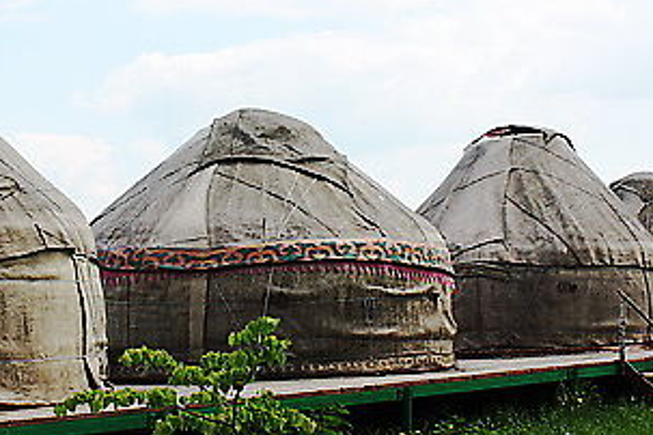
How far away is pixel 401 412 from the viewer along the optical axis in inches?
438

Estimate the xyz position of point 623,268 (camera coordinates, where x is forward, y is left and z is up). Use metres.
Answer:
(16.60, -3.33, -0.57)

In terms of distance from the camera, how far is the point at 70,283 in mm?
9335

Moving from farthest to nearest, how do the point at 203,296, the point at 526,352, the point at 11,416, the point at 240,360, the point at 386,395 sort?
the point at 526,352, the point at 203,296, the point at 386,395, the point at 11,416, the point at 240,360

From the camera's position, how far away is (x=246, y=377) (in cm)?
540

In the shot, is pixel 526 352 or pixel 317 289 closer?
pixel 317 289

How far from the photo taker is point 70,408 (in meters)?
5.33

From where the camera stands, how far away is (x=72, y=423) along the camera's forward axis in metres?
7.95

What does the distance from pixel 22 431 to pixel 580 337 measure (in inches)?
377

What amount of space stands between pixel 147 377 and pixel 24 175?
324 centimetres

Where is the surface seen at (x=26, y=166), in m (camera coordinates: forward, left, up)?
(9.89, 2.06, 0.35)

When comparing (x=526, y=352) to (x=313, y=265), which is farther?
(x=526, y=352)

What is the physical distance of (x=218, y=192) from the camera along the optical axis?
1310cm

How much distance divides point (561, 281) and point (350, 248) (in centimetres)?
442

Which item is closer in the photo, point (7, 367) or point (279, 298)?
point (7, 367)

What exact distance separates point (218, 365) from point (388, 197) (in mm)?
8452

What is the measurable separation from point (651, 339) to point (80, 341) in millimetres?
9334

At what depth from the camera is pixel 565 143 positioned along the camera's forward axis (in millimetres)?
18313

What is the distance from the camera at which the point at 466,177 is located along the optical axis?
17.6 metres

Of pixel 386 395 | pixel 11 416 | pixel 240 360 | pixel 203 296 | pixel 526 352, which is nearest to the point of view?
pixel 240 360

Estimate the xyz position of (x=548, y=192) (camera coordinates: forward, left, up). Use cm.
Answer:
(1678, -252, 28)

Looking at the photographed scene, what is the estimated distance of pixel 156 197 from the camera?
13563mm

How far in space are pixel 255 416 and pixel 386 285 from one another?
7.09 metres
